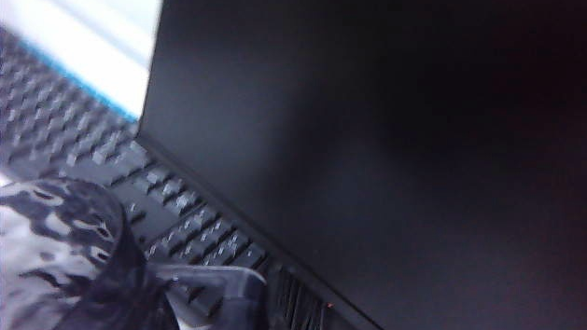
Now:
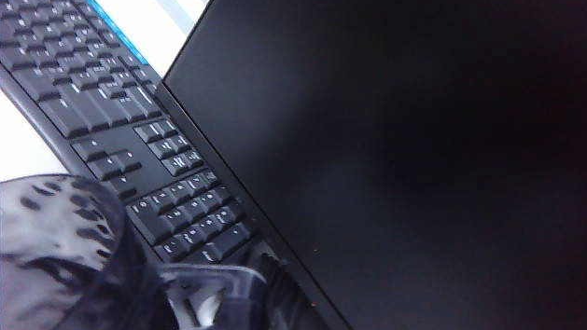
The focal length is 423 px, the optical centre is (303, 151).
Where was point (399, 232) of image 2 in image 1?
[379, 210]
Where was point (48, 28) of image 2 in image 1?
[37, 116]
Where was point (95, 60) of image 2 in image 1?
[85, 131]
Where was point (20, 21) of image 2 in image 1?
[10, 118]
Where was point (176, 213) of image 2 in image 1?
[187, 248]
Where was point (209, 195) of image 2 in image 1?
[217, 224]
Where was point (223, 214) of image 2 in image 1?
[234, 239]
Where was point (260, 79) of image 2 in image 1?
[215, 104]
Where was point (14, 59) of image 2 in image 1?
[11, 149]
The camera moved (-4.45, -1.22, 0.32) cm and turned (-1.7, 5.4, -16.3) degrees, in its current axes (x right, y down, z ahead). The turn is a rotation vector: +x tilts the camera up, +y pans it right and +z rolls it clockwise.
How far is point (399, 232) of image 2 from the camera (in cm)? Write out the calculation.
In image 1: (379, 210)
Lens distortion: small
Without the rotation = (379, 210) rotated by (1.7, -5.4, 16.3) degrees = (321, 210)
Parallax in x = 321 - 399 = -78 px
Pixels from centre = 321 - 303 = 18 px
Depth = (focal length × move right - pixels from centre × move ahead) / parallax = (423 × (-4.45) - 18 × 0.32) / (-78) = (-1882.35 - 5.76) / (-78) = -1888.11 / (-78) = 24.2 cm
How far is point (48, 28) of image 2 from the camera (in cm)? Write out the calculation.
In image 1: (37, 116)
Lens distortion: small
Without the rotation = (37, 116) rotated by (1.7, -5.4, 16.3) degrees = (1, 16)
Parallax in x = 1 - 48 = -47 px
Pixels from centre = 1 - 303 = -302 px
Depth = (focal length × move right - pixels from centre × move ahead) / parallax = (423 × (-4.45) - (-302) × 0.32) / (-47) = (-1882.35 - (-96.64)) / (-47) = -1785.71 / (-47) = 38.0 cm
